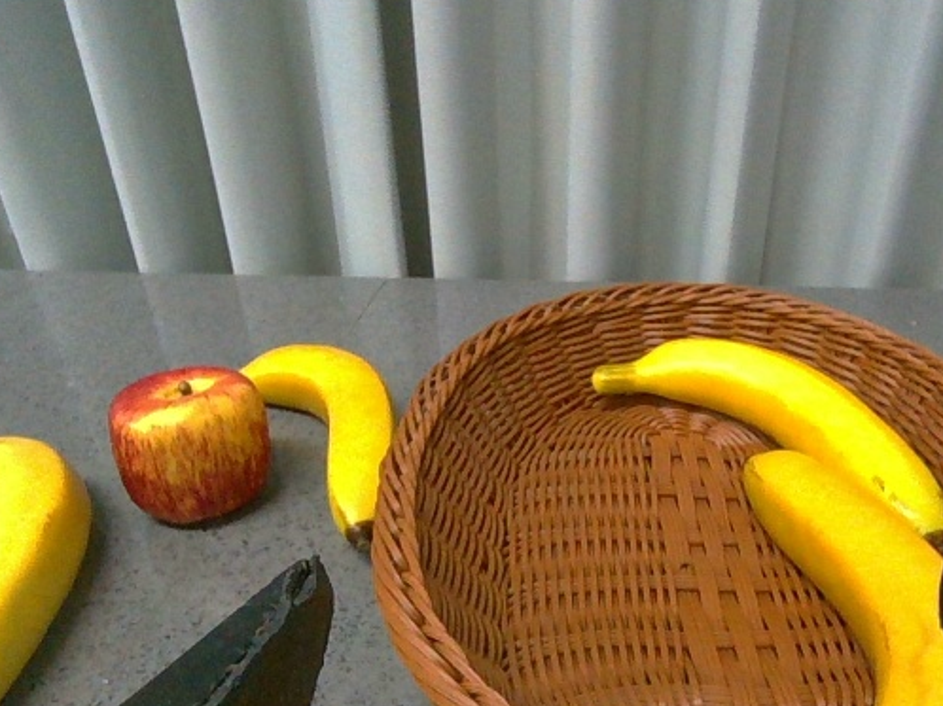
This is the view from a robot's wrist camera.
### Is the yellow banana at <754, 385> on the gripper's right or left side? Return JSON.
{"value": "right"}

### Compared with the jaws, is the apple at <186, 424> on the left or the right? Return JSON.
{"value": "left"}

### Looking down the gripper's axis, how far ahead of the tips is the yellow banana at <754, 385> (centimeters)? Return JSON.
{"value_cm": 26.7}

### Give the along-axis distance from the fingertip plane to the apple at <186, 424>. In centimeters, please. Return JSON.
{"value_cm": 20.6}

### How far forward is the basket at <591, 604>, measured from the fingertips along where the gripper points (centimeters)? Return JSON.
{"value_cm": 14.1}

